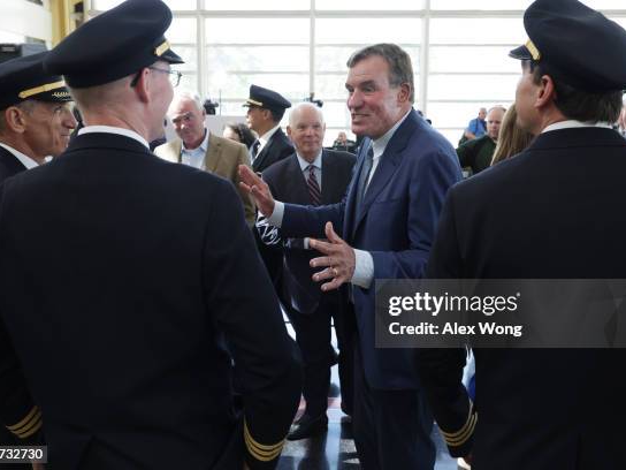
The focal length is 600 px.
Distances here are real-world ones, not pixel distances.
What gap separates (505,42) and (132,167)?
44.4ft

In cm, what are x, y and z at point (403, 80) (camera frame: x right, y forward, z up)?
(34, 224, 58)

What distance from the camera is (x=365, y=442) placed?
2196mm

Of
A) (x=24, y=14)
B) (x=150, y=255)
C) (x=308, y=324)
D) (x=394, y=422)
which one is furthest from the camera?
(x=24, y=14)

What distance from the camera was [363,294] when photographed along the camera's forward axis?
2059mm

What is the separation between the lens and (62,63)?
1.12m

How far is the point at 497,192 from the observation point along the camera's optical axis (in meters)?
1.20

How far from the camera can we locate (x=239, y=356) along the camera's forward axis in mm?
1229

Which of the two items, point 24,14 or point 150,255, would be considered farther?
point 24,14

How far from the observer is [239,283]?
118 centimetres

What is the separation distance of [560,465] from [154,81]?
1.12m

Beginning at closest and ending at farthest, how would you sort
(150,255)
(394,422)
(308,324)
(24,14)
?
(150,255), (394,422), (308,324), (24,14)

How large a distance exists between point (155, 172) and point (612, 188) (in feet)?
2.91

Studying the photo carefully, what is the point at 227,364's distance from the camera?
4.33 feet

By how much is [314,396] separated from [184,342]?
7.54ft

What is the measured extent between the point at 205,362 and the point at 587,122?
0.92m

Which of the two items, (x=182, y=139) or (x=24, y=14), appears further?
(x=24, y=14)

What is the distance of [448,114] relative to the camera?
1366 cm

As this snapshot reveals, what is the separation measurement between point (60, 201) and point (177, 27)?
1352cm

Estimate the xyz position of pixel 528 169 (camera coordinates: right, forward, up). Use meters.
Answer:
(0.43, 1.20, 0.13)

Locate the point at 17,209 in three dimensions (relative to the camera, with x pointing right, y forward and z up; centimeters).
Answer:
(-58, 118, 5)

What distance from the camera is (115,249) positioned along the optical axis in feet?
3.73
